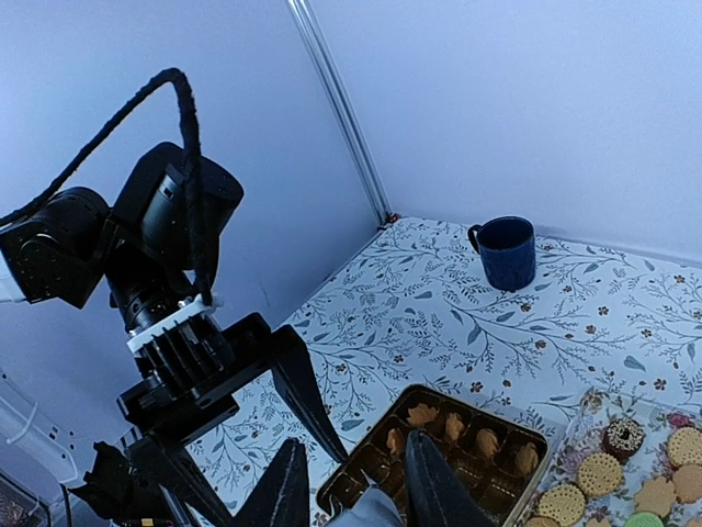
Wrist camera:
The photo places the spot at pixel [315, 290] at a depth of 83.6 centimetres.
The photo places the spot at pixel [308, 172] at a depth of 77.2 centimetres.
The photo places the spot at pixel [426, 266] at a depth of 67.9 centimetres.
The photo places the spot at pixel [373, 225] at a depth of 92.3 centimetres.
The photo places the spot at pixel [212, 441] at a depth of 51.1 centimetres.
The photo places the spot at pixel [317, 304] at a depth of 70.9 centimetres.
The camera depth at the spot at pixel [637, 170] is 43.3 centimetres.
